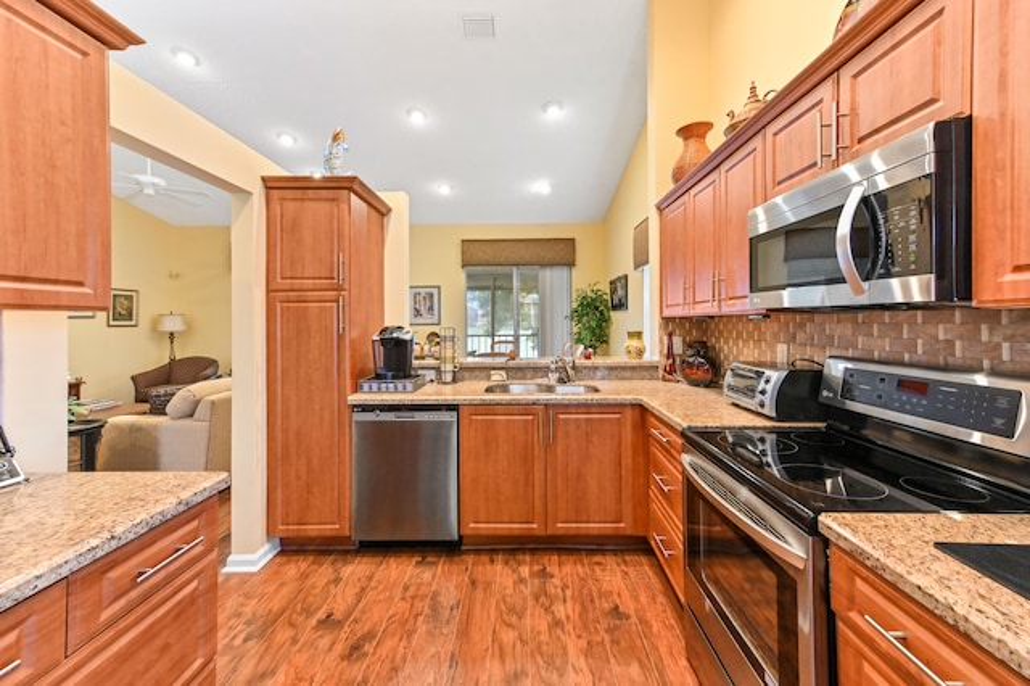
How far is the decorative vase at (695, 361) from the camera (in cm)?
281.4
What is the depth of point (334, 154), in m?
2.883
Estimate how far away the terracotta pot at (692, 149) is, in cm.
275.0
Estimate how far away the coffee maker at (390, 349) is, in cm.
289.1
